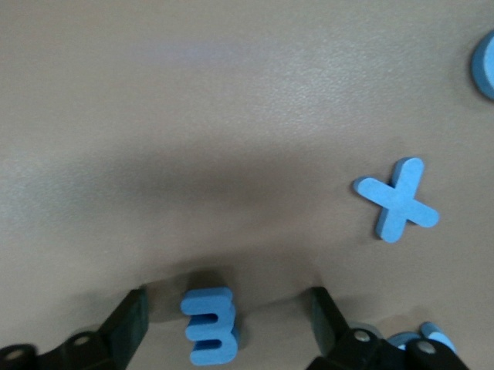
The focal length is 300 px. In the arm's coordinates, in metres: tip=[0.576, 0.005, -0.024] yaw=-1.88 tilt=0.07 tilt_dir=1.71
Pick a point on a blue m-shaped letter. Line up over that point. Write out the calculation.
Blue m-shaped letter: pixel (210, 325)
Going straight down, the gripper lands at: (228, 294)
Error right in the image ≈ -0.006 m
Error up in the image ≈ -0.002 m
Image right, in the arm's axes = (cos(yaw), sin(yaw)) = (cos(-1.88), sin(-1.88)) = (-0.304, -0.953)
Image up, in the arm's axes = (-sin(yaw), cos(yaw)) = (0.953, -0.304)
Move = error right × image right + error up × image up = -0.006 × (-0.304, -0.953) + (-0.002) × (0.953, -0.304) = (0.000, 0.006) m
Target = tip + move = (0.576, 0.005) + (0.000, 0.006) = (0.576, 0.011) m
Length of the move = √(0.000² + 0.006²) = 0.006 m
Lined up to begin with (within 0.02 m)? 0.006 < 0.02, so yes
